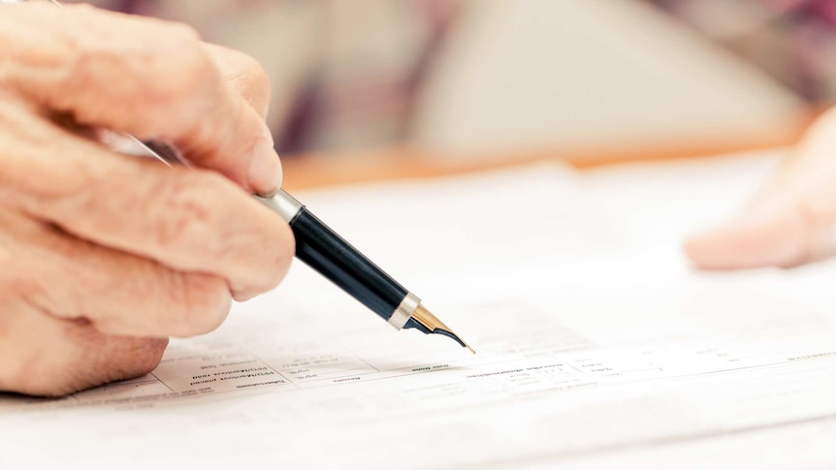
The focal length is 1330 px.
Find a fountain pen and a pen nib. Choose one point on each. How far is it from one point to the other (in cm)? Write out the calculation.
Fountain pen: at (337, 262), depth ≈ 28.1 cm
Pen nib: at (436, 326), depth ≈ 28.8 cm
Difference across the image ≈ 2.5 cm
Depth difference = 28.8 - 28.1 = 0.7 cm
Total distance = √(difference across the image² + depth difference²) = √(2.5² + 0.7²) = 2.6 cm
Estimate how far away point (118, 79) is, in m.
0.245
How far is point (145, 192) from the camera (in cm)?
25.0
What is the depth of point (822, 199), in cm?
39.7
